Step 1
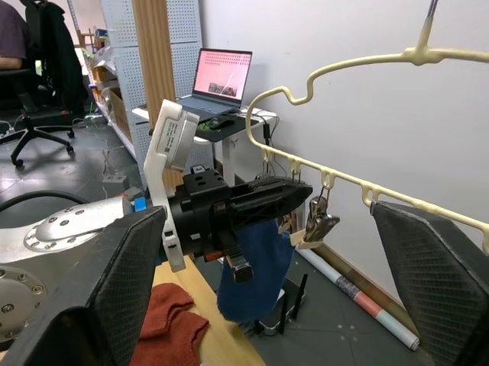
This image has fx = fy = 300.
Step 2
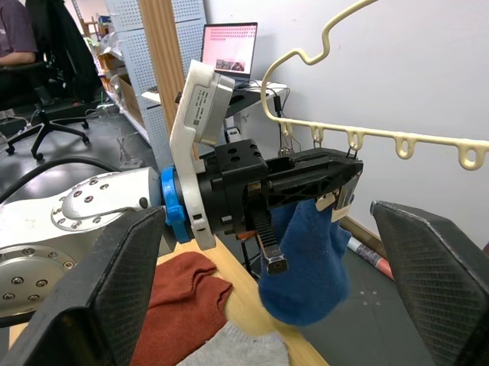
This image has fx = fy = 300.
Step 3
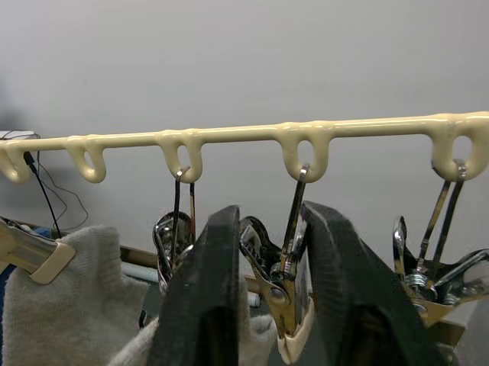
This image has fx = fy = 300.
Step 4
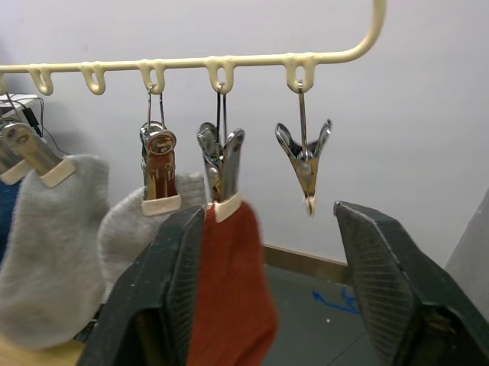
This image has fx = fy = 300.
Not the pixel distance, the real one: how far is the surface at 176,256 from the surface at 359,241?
Approx. 0.052 meters.
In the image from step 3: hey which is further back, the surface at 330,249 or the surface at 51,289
The surface at 51,289.
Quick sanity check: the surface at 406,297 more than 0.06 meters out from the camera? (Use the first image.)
Yes.
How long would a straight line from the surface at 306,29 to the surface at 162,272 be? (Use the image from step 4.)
Approx. 0.746 meters.
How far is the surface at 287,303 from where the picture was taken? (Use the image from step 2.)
Approx. 0.296 meters.
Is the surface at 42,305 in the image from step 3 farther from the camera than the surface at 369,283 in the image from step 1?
No.
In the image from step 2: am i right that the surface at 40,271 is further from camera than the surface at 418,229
Yes.
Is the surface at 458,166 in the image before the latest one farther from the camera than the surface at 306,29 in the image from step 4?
No.
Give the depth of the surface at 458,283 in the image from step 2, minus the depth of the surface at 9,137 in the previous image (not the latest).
-0.783 meters.
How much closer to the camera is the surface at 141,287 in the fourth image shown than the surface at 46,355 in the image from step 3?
0.097 meters.
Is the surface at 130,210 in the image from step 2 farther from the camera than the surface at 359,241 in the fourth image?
Yes.
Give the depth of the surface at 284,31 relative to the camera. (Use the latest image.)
Approx. 0.705 meters.
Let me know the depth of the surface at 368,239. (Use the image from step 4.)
Approx. 0.081 meters.
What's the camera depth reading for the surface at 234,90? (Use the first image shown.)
Approx. 1.219 meters.
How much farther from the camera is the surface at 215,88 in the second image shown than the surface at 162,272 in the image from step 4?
0.094 meters.
